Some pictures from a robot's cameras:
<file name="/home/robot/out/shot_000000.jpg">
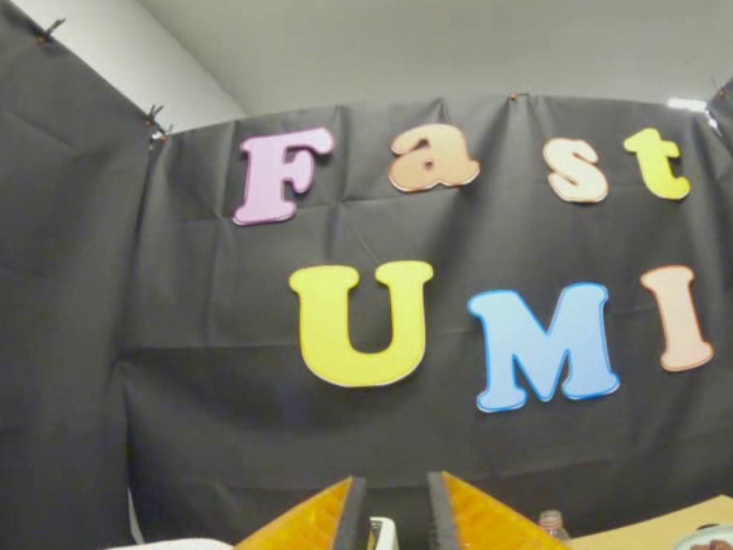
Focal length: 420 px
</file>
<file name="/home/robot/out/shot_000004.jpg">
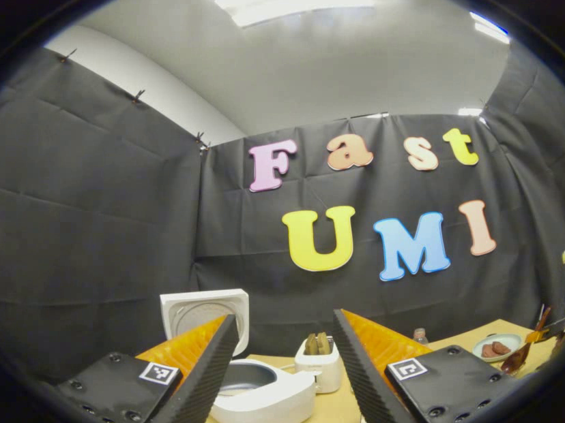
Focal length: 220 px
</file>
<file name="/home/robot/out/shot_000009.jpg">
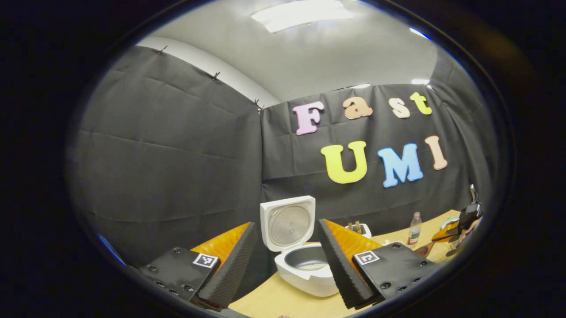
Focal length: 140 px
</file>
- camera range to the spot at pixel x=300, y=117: 1.26 m
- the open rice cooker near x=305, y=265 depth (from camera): 0.49 m
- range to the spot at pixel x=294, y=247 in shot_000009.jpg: 0.54 m
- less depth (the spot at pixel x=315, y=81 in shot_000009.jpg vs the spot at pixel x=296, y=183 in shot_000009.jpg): the spot at pixel x=296, y=183 in shot_000009.jpg
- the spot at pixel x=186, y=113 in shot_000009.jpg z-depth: 0.67 m
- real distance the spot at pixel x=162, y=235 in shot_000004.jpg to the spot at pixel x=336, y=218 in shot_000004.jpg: 0.89 m
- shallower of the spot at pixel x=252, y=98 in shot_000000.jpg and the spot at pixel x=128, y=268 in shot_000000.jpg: the spot at pixel x=128, y=268 in shot_000000.jpg
